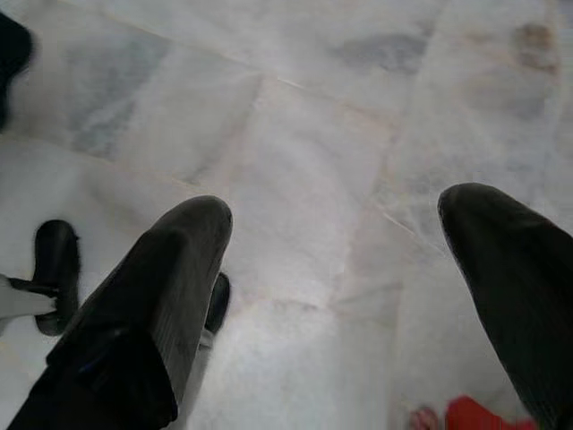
Camera distance of point 246,348? In cm, please.
Answer:
64.9
which is deeper point 178,281 or point 268,257
Answer:
point 268,257
does point 265,257 sit further than 130 cm away from the lens
Write 1 for yes and 0 for no.
Answer:
0
Give the depth of point 429,193 relative to the camera. In cm, please.
Answer:
71.8
Looking at this photo, what's the depth of point 496,256? In cm, please.
Answer:
7.6
Find the depth of point 295,220. In cm, please.
Answer:
67.7
Any idea how far point 265,257 is from point 496,256? In cm, please.
Answer:
59.7
